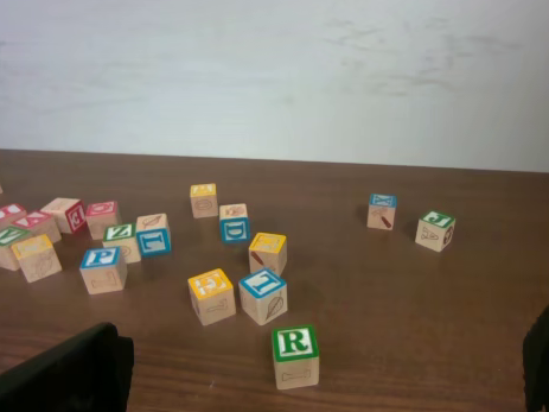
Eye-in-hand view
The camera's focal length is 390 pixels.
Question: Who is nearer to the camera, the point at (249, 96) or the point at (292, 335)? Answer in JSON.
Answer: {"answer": "point at (292, 335)"}

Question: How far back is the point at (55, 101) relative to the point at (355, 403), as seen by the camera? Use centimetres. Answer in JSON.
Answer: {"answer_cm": 40.0}

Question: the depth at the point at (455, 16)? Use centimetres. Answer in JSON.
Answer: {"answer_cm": 49.6}

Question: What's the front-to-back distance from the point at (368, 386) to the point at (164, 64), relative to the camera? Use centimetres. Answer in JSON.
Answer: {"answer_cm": 32.7}

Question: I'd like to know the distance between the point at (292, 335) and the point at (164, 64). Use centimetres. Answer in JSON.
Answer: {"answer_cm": 48.0}

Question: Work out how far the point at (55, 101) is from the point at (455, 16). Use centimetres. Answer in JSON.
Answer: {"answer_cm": 63.2}

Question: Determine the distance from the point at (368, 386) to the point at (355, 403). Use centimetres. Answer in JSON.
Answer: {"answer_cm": 1.7}

